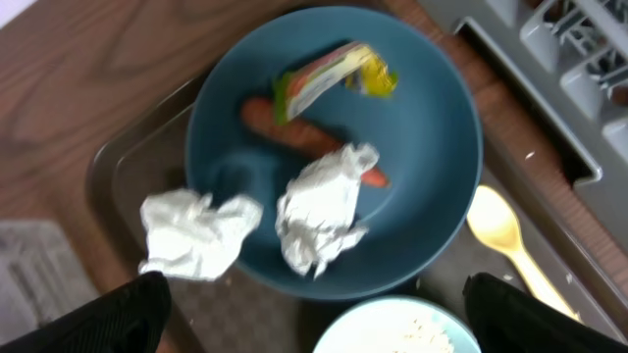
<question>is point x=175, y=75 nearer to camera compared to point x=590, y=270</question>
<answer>no</answer>
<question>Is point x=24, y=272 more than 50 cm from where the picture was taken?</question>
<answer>no</answer>
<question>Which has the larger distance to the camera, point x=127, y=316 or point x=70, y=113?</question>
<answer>point x=70, y=113</answer>
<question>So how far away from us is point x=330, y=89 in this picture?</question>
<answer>26.7 cm</answer>
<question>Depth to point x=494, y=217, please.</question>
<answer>24.1 cm</answer>
